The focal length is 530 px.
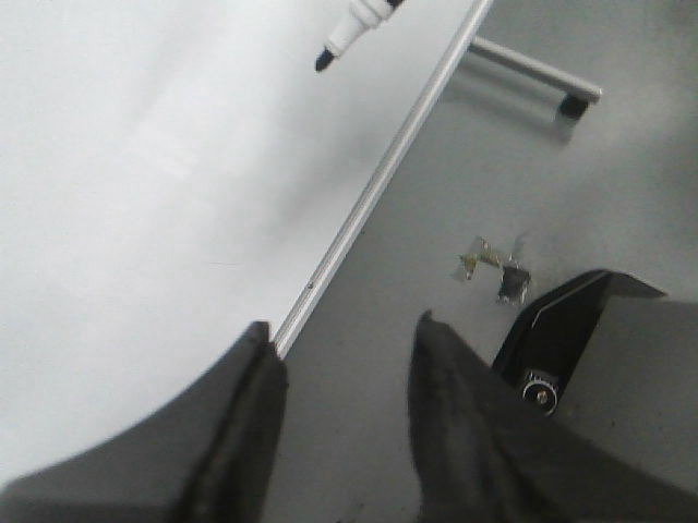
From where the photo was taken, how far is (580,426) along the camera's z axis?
2.332 feet

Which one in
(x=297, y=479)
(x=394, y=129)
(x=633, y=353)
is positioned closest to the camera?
(x=394, y=129)

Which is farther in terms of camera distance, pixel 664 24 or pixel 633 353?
pixel 664 24

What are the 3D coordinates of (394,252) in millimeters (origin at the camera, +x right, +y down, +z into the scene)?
(91, 31, 1099)

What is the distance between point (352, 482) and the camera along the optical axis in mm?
967

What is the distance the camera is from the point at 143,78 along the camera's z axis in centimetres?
27.1

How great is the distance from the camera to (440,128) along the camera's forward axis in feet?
3.89

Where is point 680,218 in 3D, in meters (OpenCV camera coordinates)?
(0.665, -0.038, 1.088)

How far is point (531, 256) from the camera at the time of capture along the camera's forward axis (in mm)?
1076

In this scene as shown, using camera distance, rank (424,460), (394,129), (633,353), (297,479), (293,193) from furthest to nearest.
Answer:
(297,479) > (633,353) > (394,129) > (293,193) > (424,460)

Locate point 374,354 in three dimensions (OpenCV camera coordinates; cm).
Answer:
(4.8, 22.7, 103.5)

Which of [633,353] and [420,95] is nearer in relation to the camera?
[420,95]

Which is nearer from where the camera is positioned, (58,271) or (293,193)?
(58,271)

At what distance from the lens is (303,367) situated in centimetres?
104.0

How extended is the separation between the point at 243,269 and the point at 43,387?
12.5 centimetres

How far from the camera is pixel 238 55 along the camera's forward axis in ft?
0.99

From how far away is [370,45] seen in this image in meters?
0.37

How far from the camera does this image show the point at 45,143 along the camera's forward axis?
0.25 m

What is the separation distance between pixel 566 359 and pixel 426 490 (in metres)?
0.83

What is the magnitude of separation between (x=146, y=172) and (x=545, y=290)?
3.005ft

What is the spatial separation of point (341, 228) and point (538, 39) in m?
1.03

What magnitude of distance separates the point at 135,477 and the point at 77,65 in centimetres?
24.0

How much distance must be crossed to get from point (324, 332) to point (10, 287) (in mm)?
829
